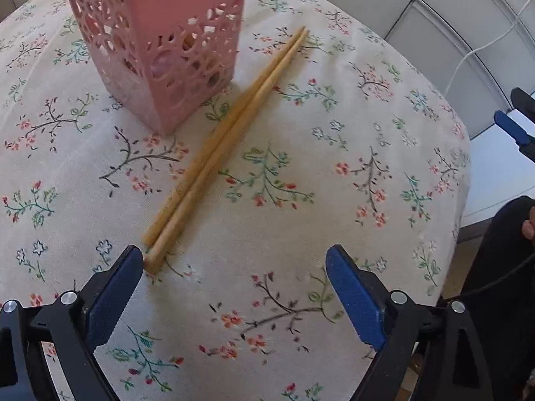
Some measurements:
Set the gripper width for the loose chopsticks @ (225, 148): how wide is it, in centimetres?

1.7 cm

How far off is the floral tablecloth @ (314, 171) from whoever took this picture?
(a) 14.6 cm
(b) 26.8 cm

a

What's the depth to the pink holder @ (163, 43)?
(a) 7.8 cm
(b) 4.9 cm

a

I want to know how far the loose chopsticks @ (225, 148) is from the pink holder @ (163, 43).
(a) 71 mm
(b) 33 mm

a

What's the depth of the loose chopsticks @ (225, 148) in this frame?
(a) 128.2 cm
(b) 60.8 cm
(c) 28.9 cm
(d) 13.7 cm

d

